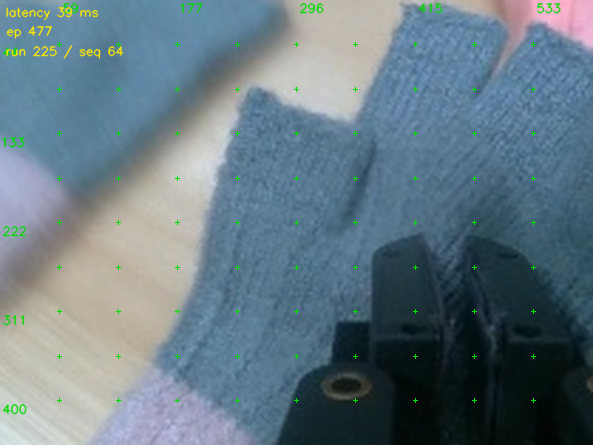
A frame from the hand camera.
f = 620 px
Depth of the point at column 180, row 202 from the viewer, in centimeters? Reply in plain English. The distance between the lens and the point at column 180, row 202 is 20.1 centimeters.
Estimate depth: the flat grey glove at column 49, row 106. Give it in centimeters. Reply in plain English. The flat grey glove at column 49, row 106 has a depth from the camera of 22.0 centimeters.
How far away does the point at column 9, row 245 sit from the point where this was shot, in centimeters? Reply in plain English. In camera coordinates, the point at column 9, row 245 has a depth of 20.5 centimeters.
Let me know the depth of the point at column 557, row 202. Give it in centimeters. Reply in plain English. The point at column 557, row 202 has a depth from the camera of 9.5 centimeters.
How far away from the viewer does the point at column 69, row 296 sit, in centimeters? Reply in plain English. The z-distance from the camera to the point at column 69, row 296 is 19.1 centimeters.
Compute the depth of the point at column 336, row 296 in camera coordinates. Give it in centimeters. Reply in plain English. The point at column 336, row 296 appears at a camera distance of 13.0 centimeters.
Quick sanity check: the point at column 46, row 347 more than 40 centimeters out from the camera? No.
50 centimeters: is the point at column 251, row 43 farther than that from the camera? No.
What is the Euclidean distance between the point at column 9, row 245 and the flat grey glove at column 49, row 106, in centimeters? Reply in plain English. The distance separating the point at column 9, row 245 and the flat grey glove at column 49, row 106 is roughly 4.9 centimeters.
